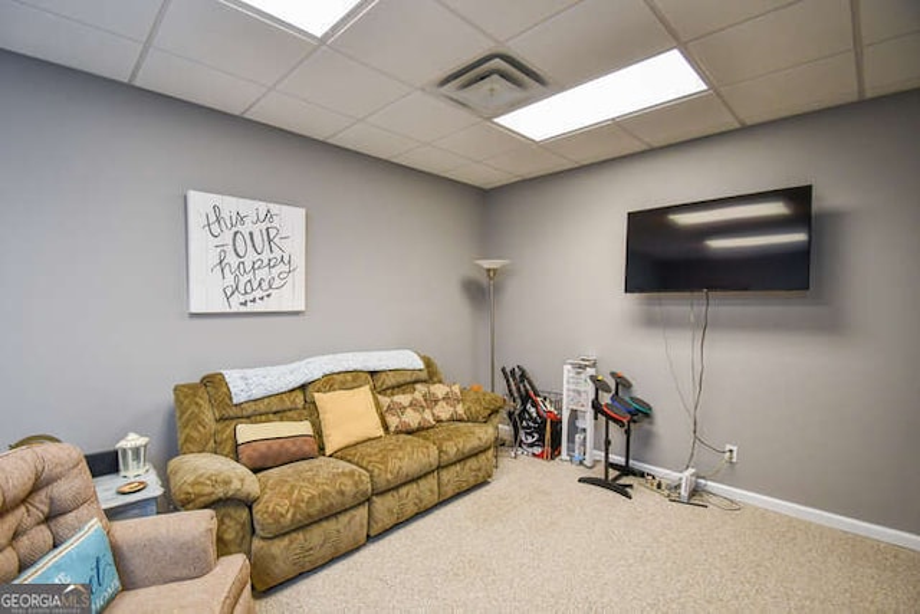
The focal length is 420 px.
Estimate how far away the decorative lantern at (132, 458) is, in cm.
221.5
